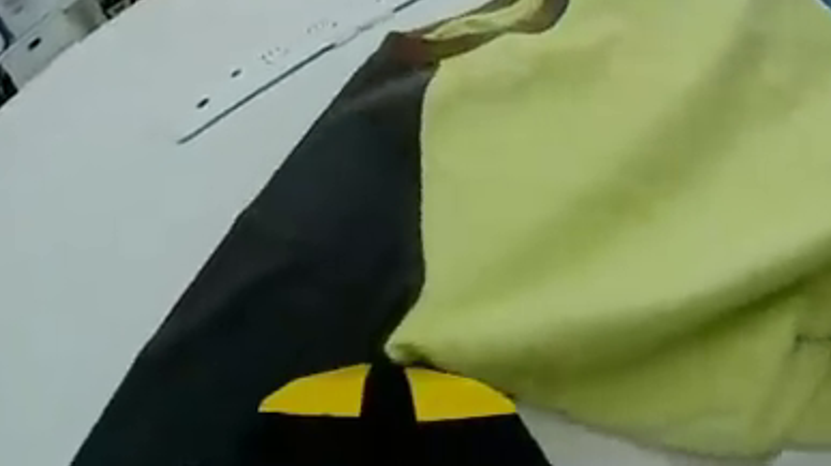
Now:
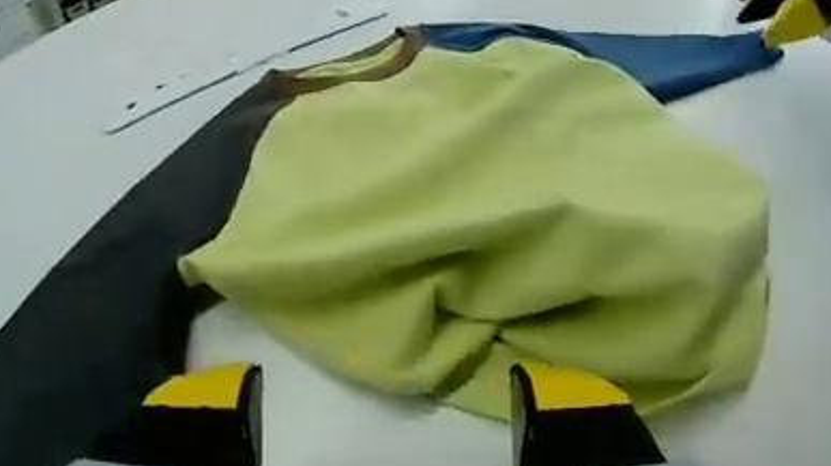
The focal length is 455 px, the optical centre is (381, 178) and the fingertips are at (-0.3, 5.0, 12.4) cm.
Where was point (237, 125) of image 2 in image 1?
[368, 109]
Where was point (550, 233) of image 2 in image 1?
out of view
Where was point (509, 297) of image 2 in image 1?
out of view
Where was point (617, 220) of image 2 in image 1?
out of view
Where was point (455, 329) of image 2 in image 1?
[804, 357]
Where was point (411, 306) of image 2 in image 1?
[773, 342]
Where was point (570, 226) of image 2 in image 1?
out of view
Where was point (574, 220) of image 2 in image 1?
out of view
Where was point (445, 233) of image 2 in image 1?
[819, 240]
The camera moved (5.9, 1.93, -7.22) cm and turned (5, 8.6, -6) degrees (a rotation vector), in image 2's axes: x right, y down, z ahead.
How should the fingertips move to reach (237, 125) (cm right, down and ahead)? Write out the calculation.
In image 1: (368, 109)
Lens distortion: too large to triangulate
Estimated depth ≈ 29.6 cm
Right of the camera ≈ -9.8 cm
Down from the camera ≈ -3.6 cm
From the fingertips = (right, down, depth) - fingertips = (-9.8, -3.6, 29.6) - (-0.3, 5.0, 12.4) = (-9.5, -8.6, 17.2) cm
Between the fingers? no
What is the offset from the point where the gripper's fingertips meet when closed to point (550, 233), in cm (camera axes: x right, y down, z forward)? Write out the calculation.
In image 1: out of view, so can't triangulate
Estimated depth ≈ 14.3 cm
Right of the camera ≈ 5.6 cm
Down from the camera ≈ 1.8 cm
From the fingertips = (right, down, depth) - fingertips = (5.6, 1.8, 14.3) - (-0.3, 5.0, 12.4) = (5.9, -3.2, 1.9) cm
Between the fingers? no
